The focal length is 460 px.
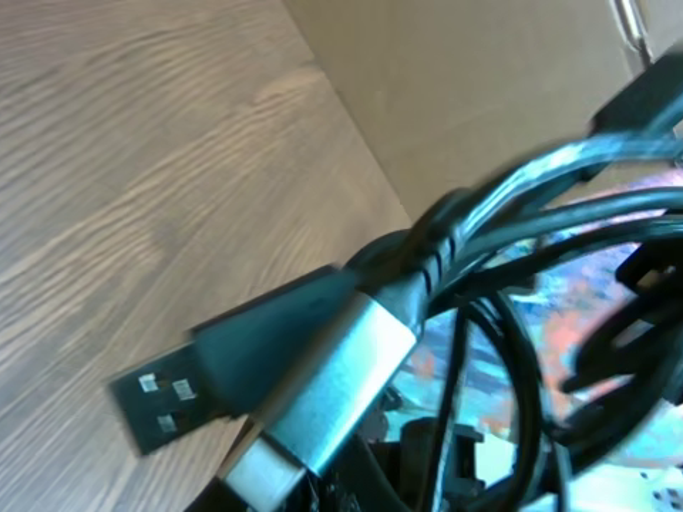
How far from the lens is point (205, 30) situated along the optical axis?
592mm

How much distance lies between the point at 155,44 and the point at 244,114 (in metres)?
0.14

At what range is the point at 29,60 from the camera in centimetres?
38.0

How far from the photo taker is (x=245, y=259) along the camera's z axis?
52.7cm

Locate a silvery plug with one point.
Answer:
[330, 391]

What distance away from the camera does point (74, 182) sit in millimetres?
382

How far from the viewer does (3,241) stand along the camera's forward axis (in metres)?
0.32

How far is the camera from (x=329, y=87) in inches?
32.91

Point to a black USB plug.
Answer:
(174, 391)

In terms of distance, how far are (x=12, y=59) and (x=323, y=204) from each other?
1.401ft

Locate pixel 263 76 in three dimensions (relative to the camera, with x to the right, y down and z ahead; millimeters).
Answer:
(-115, -264, 671)

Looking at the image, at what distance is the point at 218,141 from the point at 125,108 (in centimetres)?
12.1

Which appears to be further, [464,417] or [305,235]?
[464,417]

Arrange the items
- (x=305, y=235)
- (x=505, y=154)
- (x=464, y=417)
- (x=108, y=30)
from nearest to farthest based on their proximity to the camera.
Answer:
(x=108, y=30) → (x=305, y=235) → (x=505, y=154) → (x=464, y=417)

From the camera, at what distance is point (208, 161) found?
0.53 meters

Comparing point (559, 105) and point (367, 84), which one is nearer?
point (559, 105)

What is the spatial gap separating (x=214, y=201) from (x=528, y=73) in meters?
0.54

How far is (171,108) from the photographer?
500mm

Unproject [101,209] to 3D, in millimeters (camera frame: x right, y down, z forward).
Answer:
(-213, -41, 396)
